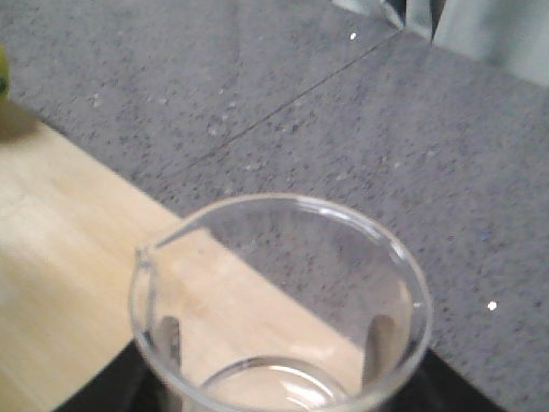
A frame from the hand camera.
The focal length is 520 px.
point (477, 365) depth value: 0.224 m
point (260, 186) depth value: 0.296 m
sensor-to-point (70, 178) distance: 0.258 m
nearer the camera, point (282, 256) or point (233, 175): point (282, 256)
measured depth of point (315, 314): 0.113 m
